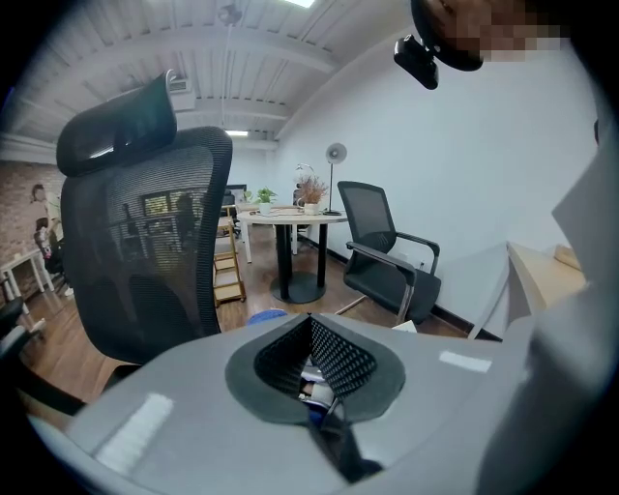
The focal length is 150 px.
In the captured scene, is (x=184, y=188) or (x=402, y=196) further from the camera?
(x=402, y=196)

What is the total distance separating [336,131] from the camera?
1.70 meters

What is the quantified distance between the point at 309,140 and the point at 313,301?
2.54 metres

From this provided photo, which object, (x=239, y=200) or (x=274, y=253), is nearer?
(x=274, y=253)

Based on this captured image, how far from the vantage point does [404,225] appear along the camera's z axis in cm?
119.2

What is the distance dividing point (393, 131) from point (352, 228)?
118.6cm

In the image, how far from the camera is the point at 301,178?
36.91 inches

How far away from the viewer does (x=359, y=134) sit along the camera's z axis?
1.42m

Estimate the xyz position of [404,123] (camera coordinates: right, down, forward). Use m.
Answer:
(0.851, -1.080, 0.953)

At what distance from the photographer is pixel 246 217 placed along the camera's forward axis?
3.112 ft

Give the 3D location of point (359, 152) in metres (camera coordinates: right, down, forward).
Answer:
(0.565, -1.044, 1.474)

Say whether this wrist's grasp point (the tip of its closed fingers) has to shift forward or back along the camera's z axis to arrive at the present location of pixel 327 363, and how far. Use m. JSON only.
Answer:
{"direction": "back", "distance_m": 0.031}

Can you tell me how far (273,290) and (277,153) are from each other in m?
3.80

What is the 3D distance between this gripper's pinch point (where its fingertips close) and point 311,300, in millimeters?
1213

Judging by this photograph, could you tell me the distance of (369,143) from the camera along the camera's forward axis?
4.369 feet

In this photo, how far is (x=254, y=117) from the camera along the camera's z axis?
286.2 cm

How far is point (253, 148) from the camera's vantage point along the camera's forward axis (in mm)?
3618

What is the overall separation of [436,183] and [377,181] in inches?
23.13

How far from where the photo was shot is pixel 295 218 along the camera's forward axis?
2.786 ft

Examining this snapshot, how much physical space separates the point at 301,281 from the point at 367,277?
34.76 inches

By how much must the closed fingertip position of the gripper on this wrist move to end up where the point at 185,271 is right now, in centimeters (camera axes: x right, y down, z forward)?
(-23.1, -0.3, 10.3)

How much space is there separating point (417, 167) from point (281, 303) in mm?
1645

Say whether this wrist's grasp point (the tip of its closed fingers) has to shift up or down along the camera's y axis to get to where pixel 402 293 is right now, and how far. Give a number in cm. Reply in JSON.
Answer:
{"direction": "down", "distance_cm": 19.0}

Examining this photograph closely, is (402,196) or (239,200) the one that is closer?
(402,196)

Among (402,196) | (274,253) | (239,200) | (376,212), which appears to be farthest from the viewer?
(239,200)

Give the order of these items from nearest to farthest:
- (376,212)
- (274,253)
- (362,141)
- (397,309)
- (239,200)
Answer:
(397,309) → (376,212) → (362,141) → (274,253) → (239,200)

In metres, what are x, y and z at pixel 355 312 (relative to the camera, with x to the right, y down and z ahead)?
(0.366, 0.564, 1.086)
